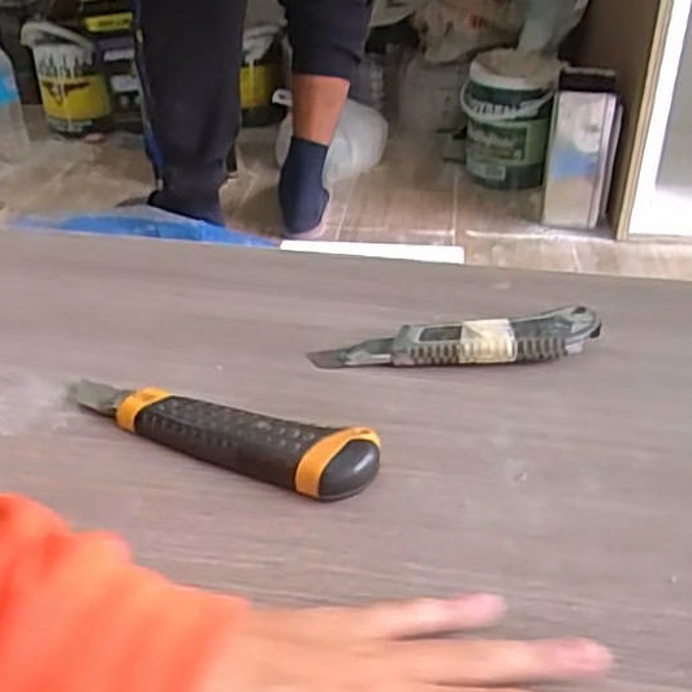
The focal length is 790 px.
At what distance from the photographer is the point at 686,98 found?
170.4 cm

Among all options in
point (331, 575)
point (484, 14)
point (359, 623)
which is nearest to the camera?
point (359, 623)

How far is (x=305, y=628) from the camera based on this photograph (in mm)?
274

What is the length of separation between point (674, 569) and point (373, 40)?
1580 mm

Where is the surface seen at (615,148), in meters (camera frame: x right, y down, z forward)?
(0.452, -0.330, 1.298)

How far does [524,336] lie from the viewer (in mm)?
442

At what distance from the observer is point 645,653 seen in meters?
0.29

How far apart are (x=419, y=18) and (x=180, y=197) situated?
67.6 cm

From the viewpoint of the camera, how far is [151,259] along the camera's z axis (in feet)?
1.86

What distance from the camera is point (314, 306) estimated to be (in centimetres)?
50.8

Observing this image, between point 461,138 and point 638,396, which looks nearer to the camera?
point 638,396

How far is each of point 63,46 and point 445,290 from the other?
1470mm

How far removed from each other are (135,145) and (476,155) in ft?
2.54

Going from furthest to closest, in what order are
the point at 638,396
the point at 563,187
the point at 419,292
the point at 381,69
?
the point at 381,69 → the point at 563,187 → the point at 419,292 → the point at 638,396

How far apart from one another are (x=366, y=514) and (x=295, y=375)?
0.11m

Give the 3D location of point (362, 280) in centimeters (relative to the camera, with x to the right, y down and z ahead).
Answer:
(1.1, -4.6, 54.4)

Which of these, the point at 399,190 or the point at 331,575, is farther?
the point at 399,190

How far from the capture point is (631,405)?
1.348 ft

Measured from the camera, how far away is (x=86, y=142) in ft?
5.67

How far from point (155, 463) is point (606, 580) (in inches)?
8.41

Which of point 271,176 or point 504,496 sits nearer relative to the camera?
point 504,496

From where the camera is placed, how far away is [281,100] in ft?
5.27

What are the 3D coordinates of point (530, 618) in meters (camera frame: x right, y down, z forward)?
(0.071, 0.106, 0.305)
